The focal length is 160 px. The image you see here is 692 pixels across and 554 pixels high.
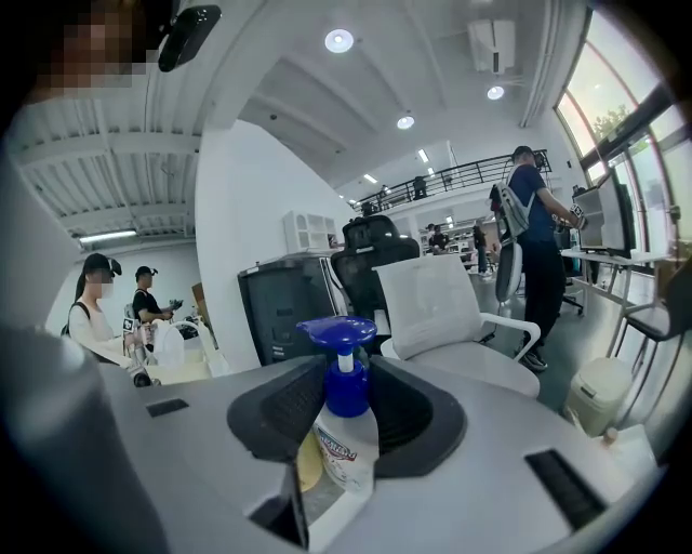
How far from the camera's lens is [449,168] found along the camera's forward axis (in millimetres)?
4032

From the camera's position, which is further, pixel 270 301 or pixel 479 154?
pixel 479 154

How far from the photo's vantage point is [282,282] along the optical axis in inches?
38.12

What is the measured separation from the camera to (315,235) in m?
2.591

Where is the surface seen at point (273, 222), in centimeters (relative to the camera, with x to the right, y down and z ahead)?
(-106.6, -78.8, 218.5)

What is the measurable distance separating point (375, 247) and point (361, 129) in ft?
17.657

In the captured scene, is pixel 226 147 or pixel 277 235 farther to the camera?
pixel 277 235

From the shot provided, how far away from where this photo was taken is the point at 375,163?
15.920ft

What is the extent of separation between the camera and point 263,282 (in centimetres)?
101.8

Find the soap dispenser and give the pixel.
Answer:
[338, 416]

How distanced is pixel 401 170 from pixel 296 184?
13.869 feet

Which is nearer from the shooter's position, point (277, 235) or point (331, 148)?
point (277, 235)

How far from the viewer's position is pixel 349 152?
4862mm

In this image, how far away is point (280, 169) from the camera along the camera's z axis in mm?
2365

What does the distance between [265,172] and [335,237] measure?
1608mm

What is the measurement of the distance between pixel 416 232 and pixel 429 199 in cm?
107.2

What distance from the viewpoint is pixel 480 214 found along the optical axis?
4027 mm

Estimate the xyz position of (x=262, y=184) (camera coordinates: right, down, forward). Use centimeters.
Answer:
(-124.2, -135.7, 206.2)
